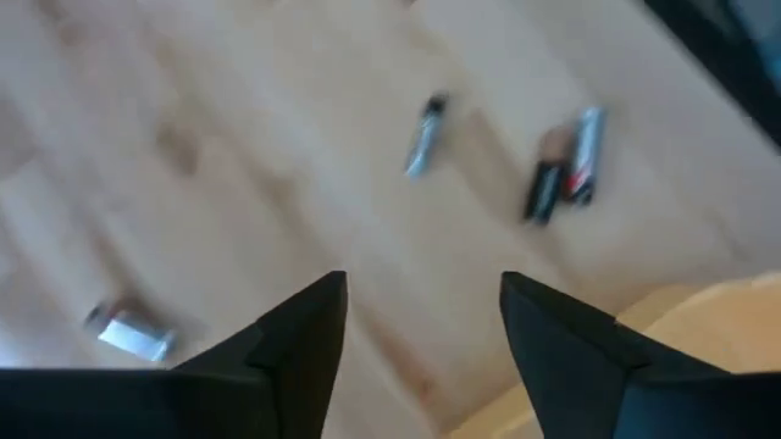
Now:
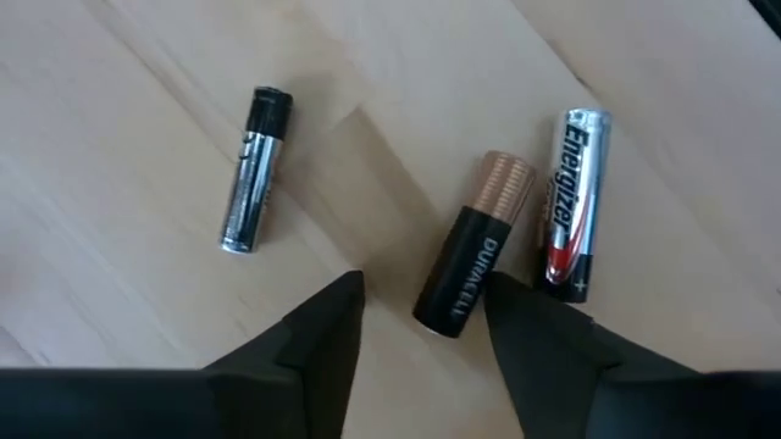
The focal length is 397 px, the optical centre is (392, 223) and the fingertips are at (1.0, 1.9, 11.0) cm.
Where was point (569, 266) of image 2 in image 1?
[581, 182]
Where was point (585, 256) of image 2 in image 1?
[590, 176]
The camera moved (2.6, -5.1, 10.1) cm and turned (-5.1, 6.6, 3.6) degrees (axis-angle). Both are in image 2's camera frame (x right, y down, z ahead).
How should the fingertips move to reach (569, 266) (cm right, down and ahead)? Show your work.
Same point in image 1: (581, 182)
Lens distortion: small
With the camera's turn undone = (581, 182) rotated by (5.1, -6.6, -3.6) degrees = (526, 138)
Disparity in y = 138 − 266 = -128 px
Pixels from centre = 138 − 223 = -85 px
Depth = (focal length × move down − pixels from centre × move ahead) / disparity = (397 × (-5.1) − (-85) × 10.1) / (-128) = (-2024.7 − (-858.5)) / (-128) = -1166.2 / (-128) = 9.1 cm
Right of the camera = (x − centre x) × depth / focal length = (569 − 392) × 9.1 / 397 = 4.1 cm
Down from the camera = (y − centre y) × depth / focal length = (266 − 223) × 9.1 / 397 = 1.0 cm
Offset = (right, down, depth) − fingertips = (4.1, 1.0, 9.1) − (1.0, 1.9, 11.0) = (3.1, -0.9, -1.9) cm
Between the fingers? maybe
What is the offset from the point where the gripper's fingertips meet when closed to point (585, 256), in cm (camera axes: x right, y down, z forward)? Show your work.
Same point in image 1: (590, 176)
Lens distortion: small
With the camera's turn undone = (590, 176) rotated by (5.1, -6.6, -3.6) degrees = (534, 132)
Disparity in y = 132 − 256 = -124 px
Pixels from centre = 132 − 223 = -91 px
Depth = (focal length × move down − pixels from centre × move ahead) / disparity = (397 × (-5.1) − (-91) × 10.1) / (-124) = (-2024.7 − (-919.1)) / (-124) = -1105.6 / (-124) = 8.9 cm
Right of the camera = (x − centre x) × depth / focal length = (585 − 392) × 8.9 / 397 = 4.3 cm
Down from the camera = (y − centre y) × depth / focal length = (256 − 223) × 8.9 / 397 = 0.7 cm
Offset = (right, down, depth) − fingertips = (4.3, 0.7, 8.9) − (1.0, 1.9, 11.0) = (3.3, -1.2, -2.1) cm
Between the fingers? maybe
